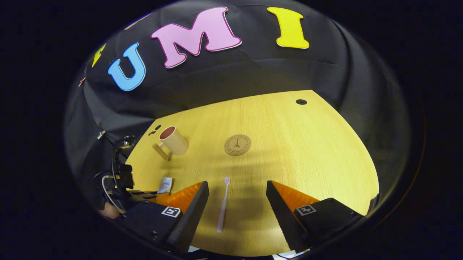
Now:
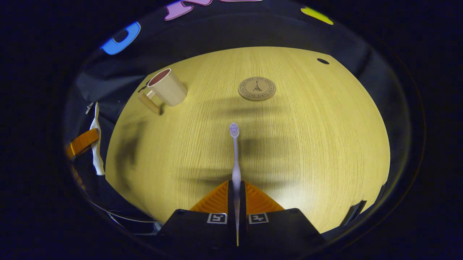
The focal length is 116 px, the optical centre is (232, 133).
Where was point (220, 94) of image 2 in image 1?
[211, 150]
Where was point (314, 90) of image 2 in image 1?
[284, 138]
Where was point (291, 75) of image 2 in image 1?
[266, 128]
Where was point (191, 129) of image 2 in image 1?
[191, 175]
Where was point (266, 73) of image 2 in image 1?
[246, 129]
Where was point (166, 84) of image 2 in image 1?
[173, 139]
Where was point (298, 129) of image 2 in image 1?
[264, 174]
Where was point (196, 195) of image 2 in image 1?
hidden
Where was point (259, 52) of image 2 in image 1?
[244, 106]
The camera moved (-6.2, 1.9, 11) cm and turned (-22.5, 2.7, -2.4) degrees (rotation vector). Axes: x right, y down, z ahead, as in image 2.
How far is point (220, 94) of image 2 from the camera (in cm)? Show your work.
In image 1: (211, 150)
Lens distortion: too large to triangulate
Depth: about 28.2 cm
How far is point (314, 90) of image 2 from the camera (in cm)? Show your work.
In image 1: (284, 138)
Lens distortion: too large to triangulate
Depth: about 23.2 cm
